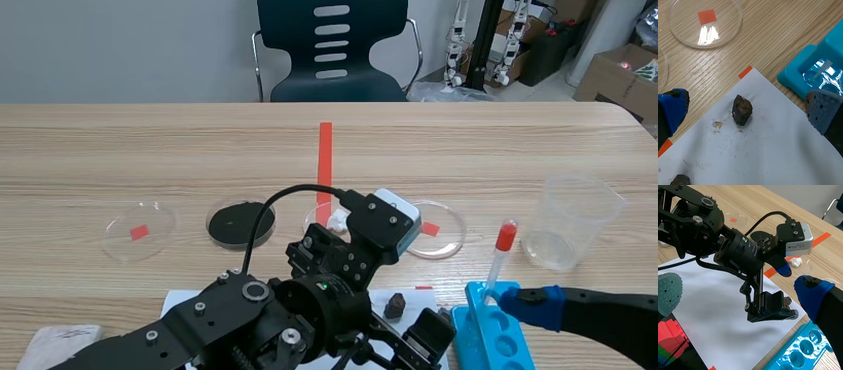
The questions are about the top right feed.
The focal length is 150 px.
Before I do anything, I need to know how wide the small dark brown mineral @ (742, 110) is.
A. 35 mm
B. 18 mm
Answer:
B
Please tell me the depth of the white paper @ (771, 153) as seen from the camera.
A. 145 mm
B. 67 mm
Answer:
A
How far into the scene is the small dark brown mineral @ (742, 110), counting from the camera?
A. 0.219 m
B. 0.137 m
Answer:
B
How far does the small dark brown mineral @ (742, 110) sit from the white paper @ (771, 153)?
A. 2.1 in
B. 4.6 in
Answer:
A
